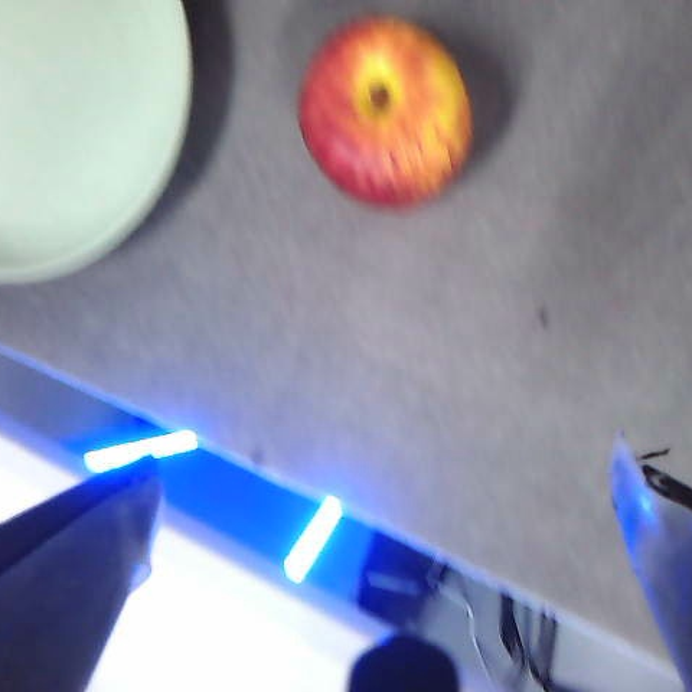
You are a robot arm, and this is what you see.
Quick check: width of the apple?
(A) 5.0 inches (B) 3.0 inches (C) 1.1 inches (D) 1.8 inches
(B)
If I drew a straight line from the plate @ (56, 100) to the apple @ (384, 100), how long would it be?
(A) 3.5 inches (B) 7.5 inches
(B)
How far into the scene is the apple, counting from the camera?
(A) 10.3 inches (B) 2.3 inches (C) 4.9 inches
(A)
